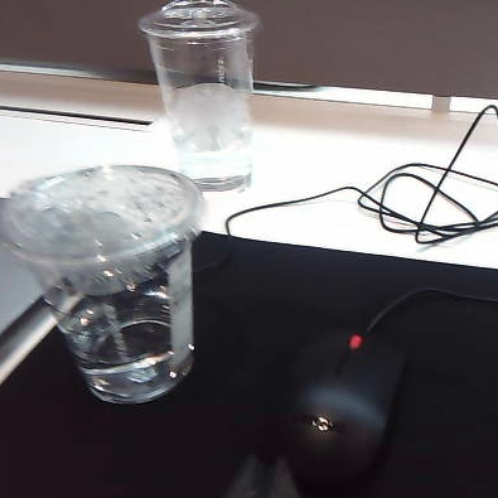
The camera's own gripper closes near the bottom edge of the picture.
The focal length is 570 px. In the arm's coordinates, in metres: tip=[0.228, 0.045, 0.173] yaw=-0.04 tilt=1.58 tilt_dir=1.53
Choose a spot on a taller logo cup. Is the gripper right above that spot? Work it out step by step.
Taller logo cup: at (203, 86)
Where the gripper would land: below the picture
Offset right in the picture ≈ -0.092 m
Offset up in the picture ≈ 0.395 m
Picture right, in the arm's axes = (cos(yaw), sin(yaw)) = (cos(-0.04), sin(-0.04)) = (0.999, -0.040)
Picture up, in the arm's axes = (-sin(yaw), cos(yaw)) = (0.040, 0.999)
Move = offset right × picture right + offset up × picture up = -0.092 × (0.999, -0.040) + 0.395 × (0.040, 0.999) = (-0.076, 0.398) m
New position = tip + move = (0.228, 0.045) + (-0.076, 0.398) = (0.152, 0.443) m
Length of the move = √((-0.076)² + 0.398²) = 0.405 m
Lined up (within 0.02 m)? 0.405 ≥ 0.02, so no
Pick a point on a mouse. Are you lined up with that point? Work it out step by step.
Mouse: at (341, 401)
Where the gripper would land: below the picture
Offset right in the picture ≈ 0.018 m
Offset up in the picture ≈ 0.138 m
Picture right, in the arm's axes = (cos(yaw), sin(yaw)) = (cos(-0.04), sin(-0.04)) = (0.999, -0.040)
Picture up, in the arm's axes = (-sin(yaw), cos(yaw)) = (0.040, 0.999)
Move = offset right × picture right + offset up × picture up = 0.018 × (0.999, -0.040) + 0.138 × (0.040, 0.999) = (0.024, 0.137) m
New position = tip + move = (0.228, 0.045) + (0.024, 0.137) = (0.252, 0.182) m
Length of the move = √(0.024² + 0.137²) = 0.139 m
Lined up (within 0.02 m)? 0.139 ≥ 0.02, so no
